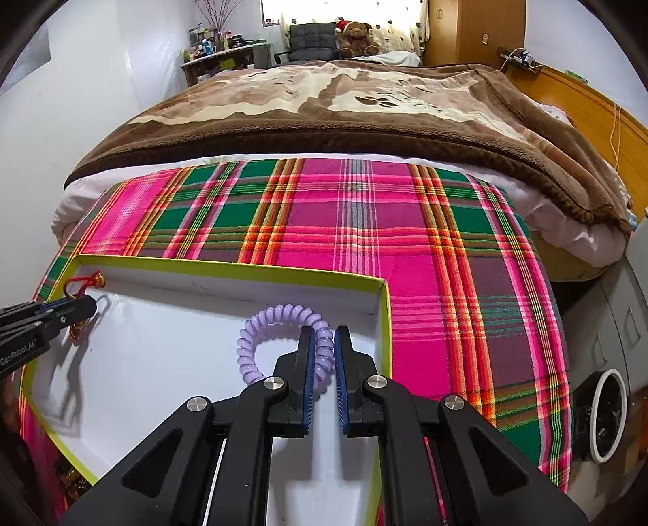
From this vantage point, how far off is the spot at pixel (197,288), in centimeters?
14.7 centimeters
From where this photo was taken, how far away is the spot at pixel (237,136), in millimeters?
358 millimeters
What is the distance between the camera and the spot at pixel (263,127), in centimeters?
35.4 centimeters
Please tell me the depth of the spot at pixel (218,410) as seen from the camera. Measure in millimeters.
62 millimeters
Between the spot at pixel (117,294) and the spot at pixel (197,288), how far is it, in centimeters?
9.4 centimeters
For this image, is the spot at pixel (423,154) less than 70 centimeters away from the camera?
Yes
